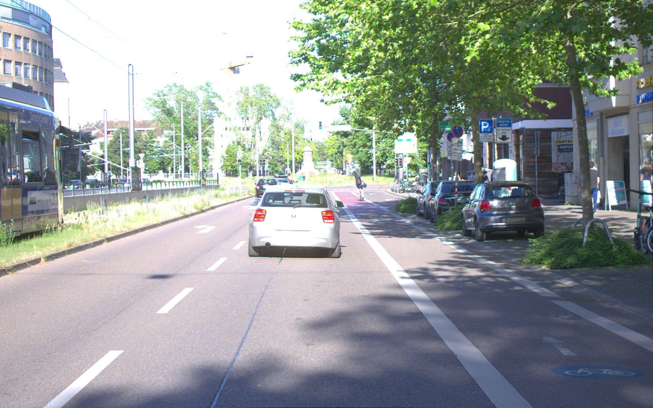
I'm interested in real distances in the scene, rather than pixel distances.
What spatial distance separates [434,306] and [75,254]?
9.47 m

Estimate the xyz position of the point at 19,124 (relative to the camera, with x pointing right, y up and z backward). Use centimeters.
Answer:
(-604, 148, -2311)

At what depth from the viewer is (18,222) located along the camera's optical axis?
74.3 ft

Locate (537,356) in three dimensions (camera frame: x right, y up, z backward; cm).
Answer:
(196, -143, -1071)

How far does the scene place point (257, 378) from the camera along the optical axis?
9316 millimetres

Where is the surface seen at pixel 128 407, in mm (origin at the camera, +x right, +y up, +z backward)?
(-1365, -1436, -8119)

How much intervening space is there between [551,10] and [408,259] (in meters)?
5.92

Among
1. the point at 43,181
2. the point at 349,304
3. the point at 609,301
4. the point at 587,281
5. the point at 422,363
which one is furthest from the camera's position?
the point at 43,181

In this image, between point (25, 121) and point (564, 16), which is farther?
point (25, 121)

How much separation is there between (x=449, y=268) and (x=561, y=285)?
3204 mm

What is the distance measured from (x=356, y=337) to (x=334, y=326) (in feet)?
2.30

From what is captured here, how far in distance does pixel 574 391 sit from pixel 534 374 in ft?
2.52

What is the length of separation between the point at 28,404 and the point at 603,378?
452 cm

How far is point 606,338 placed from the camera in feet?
39.4

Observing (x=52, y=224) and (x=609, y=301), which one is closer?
(x=609, y=301)

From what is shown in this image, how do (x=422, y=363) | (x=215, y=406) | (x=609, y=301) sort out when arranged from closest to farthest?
(x=215, y=406)
(x=422, y=363)
(x=609, y=301)

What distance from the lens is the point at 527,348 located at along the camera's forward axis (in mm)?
11230

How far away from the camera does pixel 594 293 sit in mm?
16914

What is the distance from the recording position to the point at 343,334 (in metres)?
12.0

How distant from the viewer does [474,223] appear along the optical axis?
31.4 metres

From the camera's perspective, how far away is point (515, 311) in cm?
1458

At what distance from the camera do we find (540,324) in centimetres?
1324

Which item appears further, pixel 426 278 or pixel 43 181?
pixel 43 181
